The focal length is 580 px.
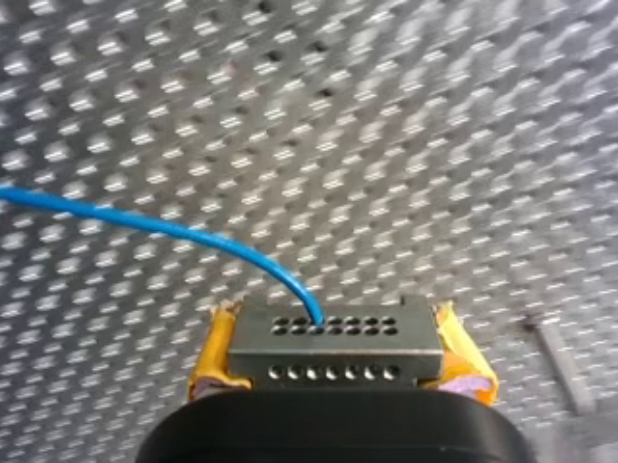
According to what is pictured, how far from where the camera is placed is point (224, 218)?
29.1 centimetres

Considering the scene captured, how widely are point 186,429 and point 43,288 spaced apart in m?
0.26

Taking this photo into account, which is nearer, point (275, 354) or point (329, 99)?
point (275, 354)

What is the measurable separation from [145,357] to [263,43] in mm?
194

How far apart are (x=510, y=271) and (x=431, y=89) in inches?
4.57

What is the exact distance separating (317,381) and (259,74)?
17.1 centimetres

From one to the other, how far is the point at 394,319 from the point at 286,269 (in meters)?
0.19

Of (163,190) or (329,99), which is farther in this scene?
(163,190)

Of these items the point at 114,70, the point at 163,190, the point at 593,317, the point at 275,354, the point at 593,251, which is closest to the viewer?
the point at 275,354

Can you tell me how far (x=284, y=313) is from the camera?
4.90 inches

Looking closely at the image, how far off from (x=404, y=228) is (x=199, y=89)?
121 millimetres

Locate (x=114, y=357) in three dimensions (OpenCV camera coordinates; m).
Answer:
(-0.112, 0.073, 0.337)

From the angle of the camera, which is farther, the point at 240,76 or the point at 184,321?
the point at 184,321

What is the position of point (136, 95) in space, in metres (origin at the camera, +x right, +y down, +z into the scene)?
(-0.074, -0.058, 0.255)

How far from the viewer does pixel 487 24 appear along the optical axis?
24.3 cm

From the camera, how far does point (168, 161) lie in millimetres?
271

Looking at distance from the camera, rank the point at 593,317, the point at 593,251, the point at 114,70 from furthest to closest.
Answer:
the point at 593,317, the point at 593,251, the point at 114,70

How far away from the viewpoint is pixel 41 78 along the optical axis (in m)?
0.25

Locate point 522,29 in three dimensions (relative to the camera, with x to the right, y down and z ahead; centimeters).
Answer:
(8.9, -8.4, 24.5)

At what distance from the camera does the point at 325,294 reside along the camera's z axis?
12.56 inches

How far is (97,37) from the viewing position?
0.24 m

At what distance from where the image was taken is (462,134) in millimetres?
270

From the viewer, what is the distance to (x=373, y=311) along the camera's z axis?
124mm
